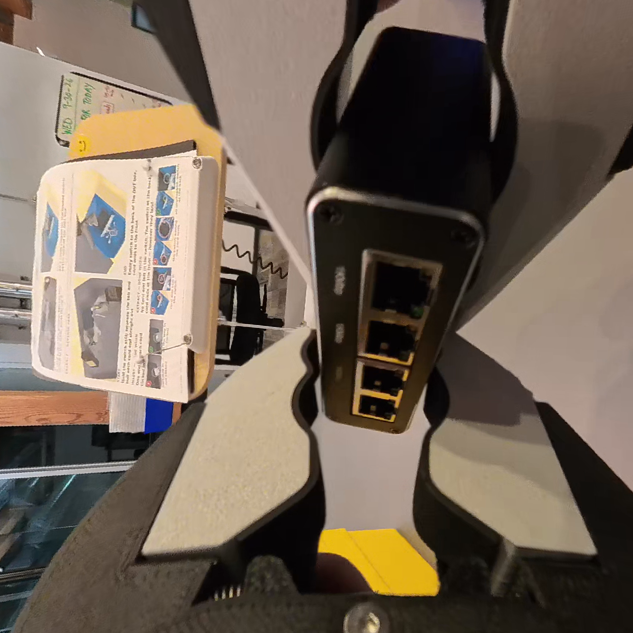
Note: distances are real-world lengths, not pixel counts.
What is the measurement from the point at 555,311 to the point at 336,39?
193 mm

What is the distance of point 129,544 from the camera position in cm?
6.3

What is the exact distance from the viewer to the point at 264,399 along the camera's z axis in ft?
0.307

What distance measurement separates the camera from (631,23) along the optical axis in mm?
53

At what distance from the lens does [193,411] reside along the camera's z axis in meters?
0.092

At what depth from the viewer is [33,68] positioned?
4338 mm

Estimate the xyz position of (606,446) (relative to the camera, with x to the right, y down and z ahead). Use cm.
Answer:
(14.3, 6.4, 16.3)

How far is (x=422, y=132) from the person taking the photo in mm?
67

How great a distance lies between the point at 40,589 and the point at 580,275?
9.17 inches

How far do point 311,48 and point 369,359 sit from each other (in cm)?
5.7

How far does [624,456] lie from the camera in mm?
155

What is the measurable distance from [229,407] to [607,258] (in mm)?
194

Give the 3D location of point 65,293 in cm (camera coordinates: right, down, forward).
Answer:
(-31.7, -2.3, 55.7)

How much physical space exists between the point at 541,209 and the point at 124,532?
0.098 m

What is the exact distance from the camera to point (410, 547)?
0.295 m

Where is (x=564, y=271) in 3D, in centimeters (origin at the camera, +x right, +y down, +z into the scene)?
(13.9, -2.5, 20.0)

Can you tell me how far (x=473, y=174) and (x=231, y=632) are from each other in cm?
7.3

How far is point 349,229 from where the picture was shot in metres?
0.061
